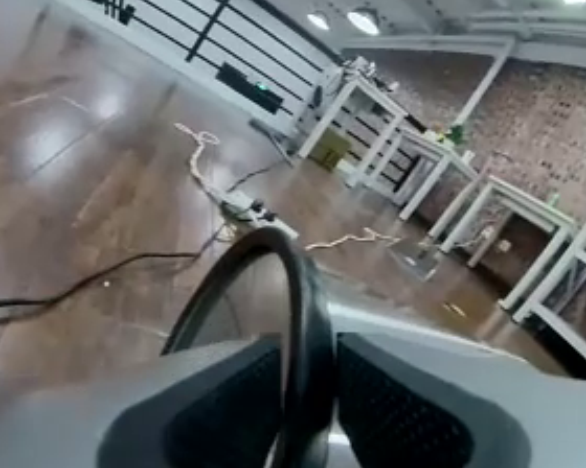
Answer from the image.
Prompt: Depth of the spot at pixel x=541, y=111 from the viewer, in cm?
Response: 251 cm from the camera.

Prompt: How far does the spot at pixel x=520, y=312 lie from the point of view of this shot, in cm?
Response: 174 cm, roughly.

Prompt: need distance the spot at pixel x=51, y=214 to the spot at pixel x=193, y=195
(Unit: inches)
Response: roughly 14 in

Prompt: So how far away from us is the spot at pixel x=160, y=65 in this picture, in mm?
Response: Its depth is about 2153 mm.

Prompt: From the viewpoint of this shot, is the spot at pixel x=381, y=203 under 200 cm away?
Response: No.

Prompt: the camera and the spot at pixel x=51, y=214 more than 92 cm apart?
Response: No.

